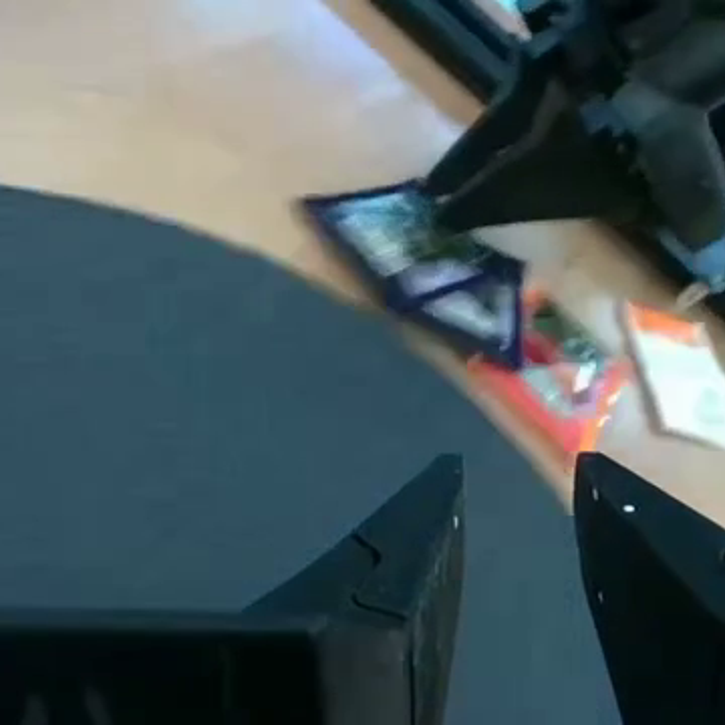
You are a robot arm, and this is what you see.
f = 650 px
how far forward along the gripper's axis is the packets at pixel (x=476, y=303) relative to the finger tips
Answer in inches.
Roughly 7.0 inches
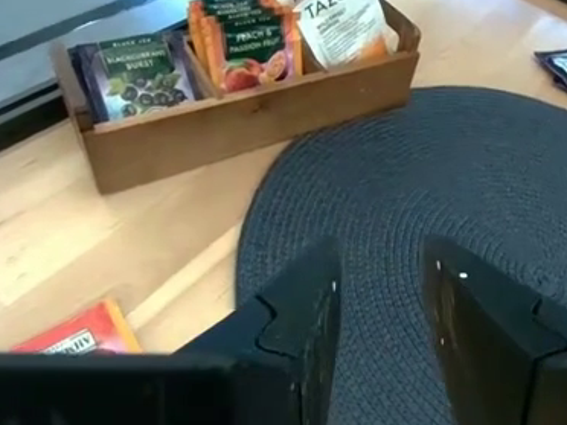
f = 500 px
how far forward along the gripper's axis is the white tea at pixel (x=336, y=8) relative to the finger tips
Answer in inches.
Roughly 11.4 inches
